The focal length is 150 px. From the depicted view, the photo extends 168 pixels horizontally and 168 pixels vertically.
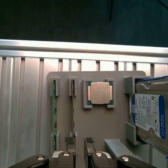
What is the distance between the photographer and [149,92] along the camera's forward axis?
0.24m

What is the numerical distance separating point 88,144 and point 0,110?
0.24 m

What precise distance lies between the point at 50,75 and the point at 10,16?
1.07 m

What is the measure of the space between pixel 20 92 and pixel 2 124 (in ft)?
0.25

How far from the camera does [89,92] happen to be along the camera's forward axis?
30.3cm

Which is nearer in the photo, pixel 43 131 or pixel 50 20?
pixel 43 131

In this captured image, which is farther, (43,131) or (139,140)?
(43,131)

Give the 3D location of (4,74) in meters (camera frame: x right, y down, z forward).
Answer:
(-0.169, -0.021, 0.306)

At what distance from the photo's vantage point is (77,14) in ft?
3.89

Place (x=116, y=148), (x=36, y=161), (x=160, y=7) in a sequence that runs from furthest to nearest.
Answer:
(x=160, y=7)
(x=116, y=148)
(x=36, y=161)

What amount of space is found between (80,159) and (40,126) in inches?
4.09

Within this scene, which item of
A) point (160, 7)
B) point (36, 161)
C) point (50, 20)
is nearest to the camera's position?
point (36, 161)

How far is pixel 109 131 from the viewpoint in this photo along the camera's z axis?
12.49 inches

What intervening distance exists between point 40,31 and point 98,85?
3.277 feet

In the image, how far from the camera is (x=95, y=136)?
12.32 inches

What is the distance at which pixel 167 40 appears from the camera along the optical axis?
49.97 inches

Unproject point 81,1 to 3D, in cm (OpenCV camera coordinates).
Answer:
(-2.5, -65.9, 119.7)

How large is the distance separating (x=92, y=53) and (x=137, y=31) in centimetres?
106.5

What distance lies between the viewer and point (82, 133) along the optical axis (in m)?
0.31

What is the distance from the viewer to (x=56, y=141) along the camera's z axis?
0.29 m

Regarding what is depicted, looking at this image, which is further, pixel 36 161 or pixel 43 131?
pixel 43 131

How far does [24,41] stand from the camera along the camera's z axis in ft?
1.02

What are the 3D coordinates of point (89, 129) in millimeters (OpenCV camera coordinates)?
(11, 92, 312)
